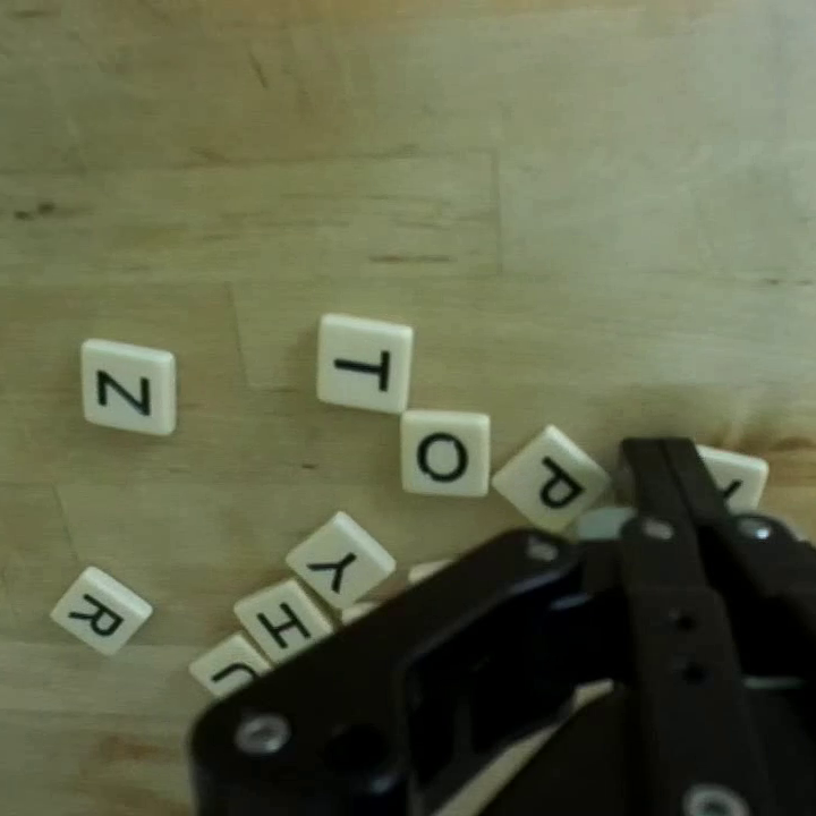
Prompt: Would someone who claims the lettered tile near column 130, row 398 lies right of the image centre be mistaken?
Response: yes

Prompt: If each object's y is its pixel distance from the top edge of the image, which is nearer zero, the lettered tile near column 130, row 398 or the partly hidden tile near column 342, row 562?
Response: the lettered tile

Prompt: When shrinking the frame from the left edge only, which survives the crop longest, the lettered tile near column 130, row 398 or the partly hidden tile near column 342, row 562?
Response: the partly hidden tile

